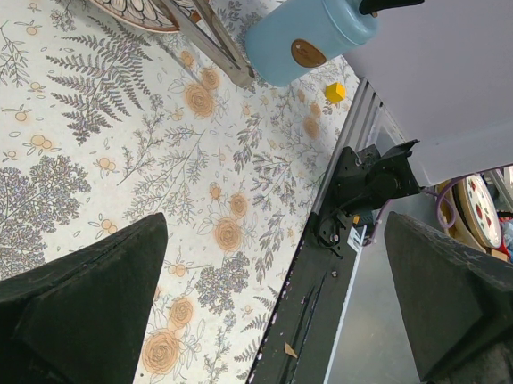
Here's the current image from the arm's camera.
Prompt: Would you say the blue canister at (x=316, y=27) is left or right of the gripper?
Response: Easy: right.

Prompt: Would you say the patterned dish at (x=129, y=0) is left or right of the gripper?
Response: Easy: left.

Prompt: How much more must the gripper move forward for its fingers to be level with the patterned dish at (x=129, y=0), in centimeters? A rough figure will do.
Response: Still 35 cm.

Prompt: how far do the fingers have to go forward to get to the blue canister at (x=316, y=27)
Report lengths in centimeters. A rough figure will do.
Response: 38 cm in the pointing direction.

